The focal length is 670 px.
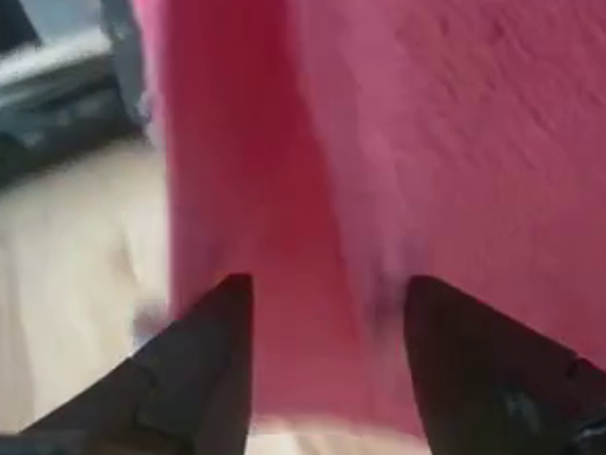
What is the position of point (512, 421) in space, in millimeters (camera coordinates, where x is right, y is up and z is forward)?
(22, -20, 72)

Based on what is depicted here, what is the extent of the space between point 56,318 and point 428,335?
0.231 meters

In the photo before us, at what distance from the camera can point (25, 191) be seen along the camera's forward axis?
1.185ft

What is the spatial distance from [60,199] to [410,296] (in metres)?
0.286

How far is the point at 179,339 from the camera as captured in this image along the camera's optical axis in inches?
3.12

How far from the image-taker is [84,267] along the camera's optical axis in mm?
306

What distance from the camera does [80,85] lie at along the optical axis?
1.302ft

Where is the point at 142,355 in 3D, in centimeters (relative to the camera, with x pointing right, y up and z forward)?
(-1.8, -1.4, 7.5)

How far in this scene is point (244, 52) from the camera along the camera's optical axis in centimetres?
11.0

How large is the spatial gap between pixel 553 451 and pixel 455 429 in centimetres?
2.4

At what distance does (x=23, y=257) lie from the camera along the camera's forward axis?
0.323m

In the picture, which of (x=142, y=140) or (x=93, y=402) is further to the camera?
(x=142, y=140)

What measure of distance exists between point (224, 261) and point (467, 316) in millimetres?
49

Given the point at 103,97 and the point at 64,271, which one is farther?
the point at 103,97

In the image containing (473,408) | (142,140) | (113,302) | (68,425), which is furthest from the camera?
(142,140)

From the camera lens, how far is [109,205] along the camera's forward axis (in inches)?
13.14

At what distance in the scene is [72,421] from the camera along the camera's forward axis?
0.060 meters
